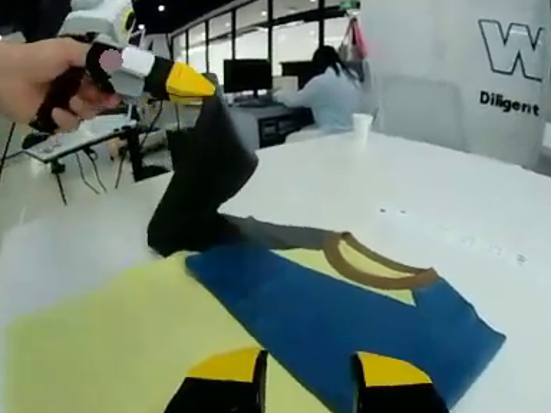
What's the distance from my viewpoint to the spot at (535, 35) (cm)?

The spot at (535, 35) has a depth from the camera of 138.7 cm.

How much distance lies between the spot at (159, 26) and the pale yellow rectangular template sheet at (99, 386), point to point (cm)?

The straight-line distance between the spot at (159, 26) and the pale yellow rectangular template sheet at (99, 386) is 685.7 cm.

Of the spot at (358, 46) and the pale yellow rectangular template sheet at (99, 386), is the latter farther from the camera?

No.

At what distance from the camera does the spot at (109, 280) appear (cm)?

The depth of the spot at (109, 280) is 32.0 cm.

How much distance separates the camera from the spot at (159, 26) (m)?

The spot at (159, 26) is at a depth of 5.276 m.

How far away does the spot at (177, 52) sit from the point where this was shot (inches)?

The distance between the lens and the spot at (177, 52) is 232.3 in.

